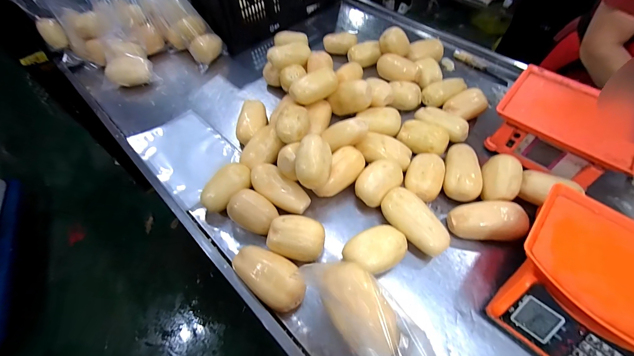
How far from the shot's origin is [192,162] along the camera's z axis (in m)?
0.739

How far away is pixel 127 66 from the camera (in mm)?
865

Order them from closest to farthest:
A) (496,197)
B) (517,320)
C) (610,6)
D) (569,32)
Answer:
(517,320) → (496,197) → (610,6) → (569,32)

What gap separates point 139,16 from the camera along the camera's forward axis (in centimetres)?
89.4

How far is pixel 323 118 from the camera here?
0.748 metres

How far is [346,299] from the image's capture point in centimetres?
40.9

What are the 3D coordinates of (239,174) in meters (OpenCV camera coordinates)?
(-0.182, -0.008, 0.645)

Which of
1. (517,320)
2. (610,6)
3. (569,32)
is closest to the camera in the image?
(517,320)

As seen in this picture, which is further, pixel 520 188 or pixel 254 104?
pixel 254 104

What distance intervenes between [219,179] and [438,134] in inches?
21.65

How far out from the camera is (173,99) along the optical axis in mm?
866

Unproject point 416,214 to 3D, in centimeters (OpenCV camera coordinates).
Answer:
(20.7, 7.6, 57.2)

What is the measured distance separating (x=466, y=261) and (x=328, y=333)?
1.064 ft

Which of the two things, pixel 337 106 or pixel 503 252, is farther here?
pixel 337 106

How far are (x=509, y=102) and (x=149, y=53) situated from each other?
3.588ft

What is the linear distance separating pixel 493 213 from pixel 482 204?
0.028 metres

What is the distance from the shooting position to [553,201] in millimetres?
524

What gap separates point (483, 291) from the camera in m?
0.559

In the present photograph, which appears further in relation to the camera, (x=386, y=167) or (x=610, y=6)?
(x=610, y=6)

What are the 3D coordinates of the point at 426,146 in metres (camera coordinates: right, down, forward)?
(0.277, -0.080, 0.697)

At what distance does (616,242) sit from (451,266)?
270 millimetres

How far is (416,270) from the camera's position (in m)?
0.580

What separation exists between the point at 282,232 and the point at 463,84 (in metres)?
0.681
